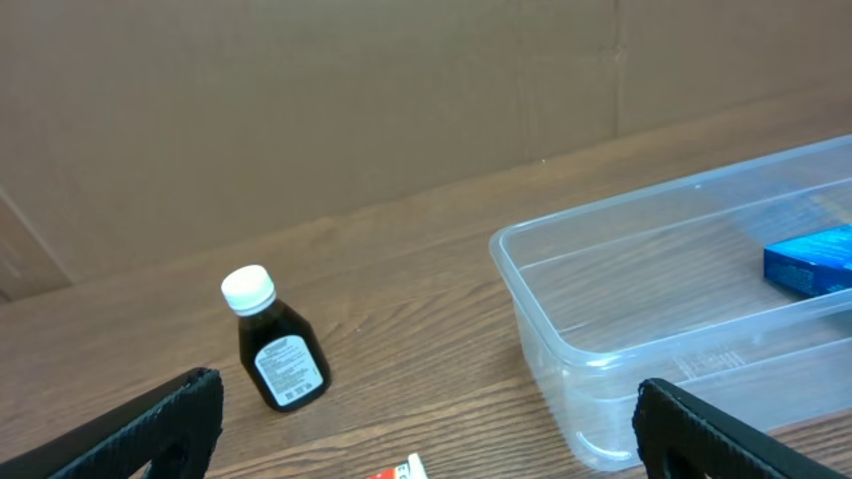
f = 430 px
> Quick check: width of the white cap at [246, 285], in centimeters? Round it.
Just about 3cm.
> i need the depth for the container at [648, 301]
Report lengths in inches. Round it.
That's 13in.
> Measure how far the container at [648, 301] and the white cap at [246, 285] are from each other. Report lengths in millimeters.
Approximately 296mm.
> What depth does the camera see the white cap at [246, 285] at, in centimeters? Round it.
Somewhere near 28cm.
